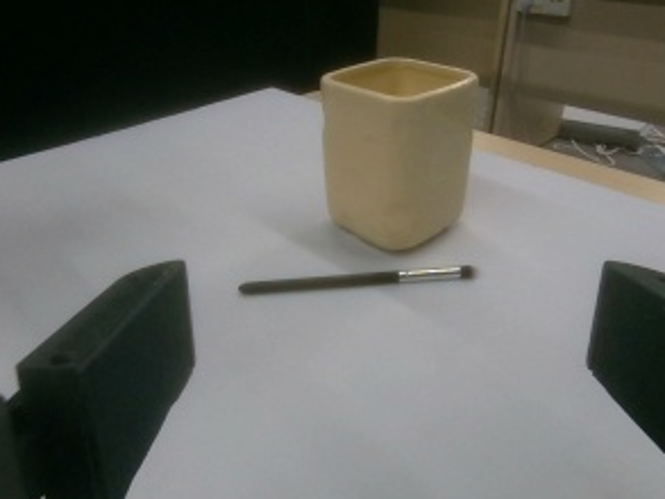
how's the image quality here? Dim, a bit soft and grainy.
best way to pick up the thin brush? Close the jaws gently across the middle of its handle and keep off the bristles.
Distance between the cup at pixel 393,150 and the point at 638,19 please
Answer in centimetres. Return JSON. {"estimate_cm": 144.4}
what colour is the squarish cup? It's a pale yellow, close to cream.
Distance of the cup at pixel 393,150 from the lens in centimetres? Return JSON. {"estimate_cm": 29.8}
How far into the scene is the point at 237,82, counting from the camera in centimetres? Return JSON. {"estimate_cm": 103.1}
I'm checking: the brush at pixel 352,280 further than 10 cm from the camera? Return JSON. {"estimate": true}
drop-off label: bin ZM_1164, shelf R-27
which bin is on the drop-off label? The label says bin ZM_1164.
